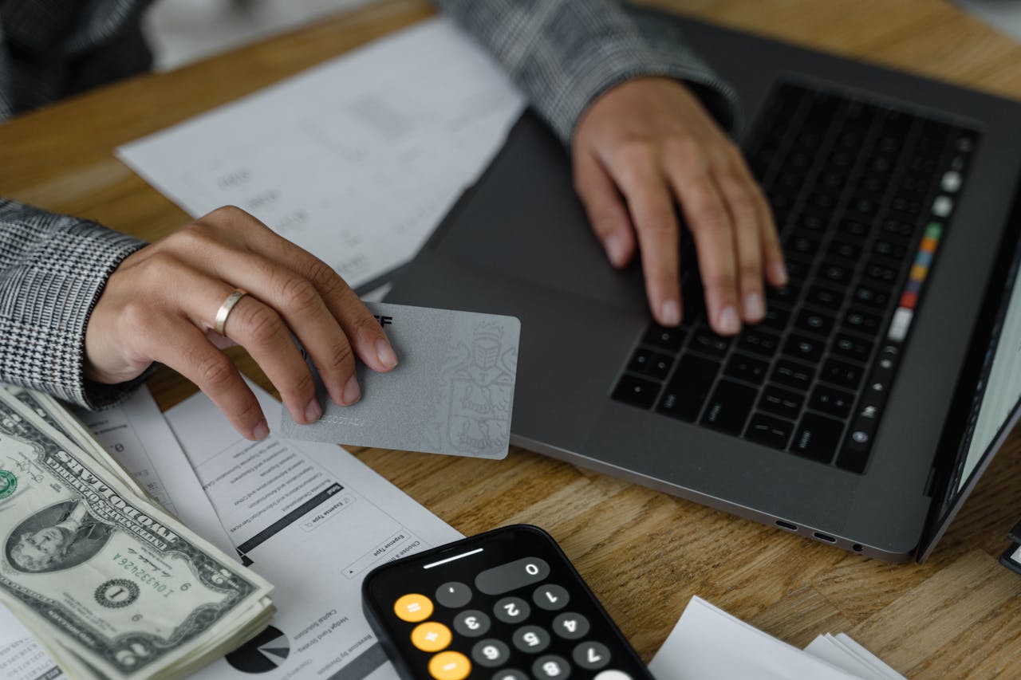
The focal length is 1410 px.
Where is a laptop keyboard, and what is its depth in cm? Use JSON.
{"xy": [832, 291], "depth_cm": 64.1}
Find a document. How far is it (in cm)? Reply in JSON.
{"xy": [347, 149], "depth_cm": 72.2}
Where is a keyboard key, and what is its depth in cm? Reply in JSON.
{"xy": [688, 388], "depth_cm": 58.8}
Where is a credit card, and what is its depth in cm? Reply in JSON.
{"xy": [427, 386], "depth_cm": 54.6}
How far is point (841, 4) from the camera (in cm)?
84.2
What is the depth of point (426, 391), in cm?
54.5
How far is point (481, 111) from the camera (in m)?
0.76
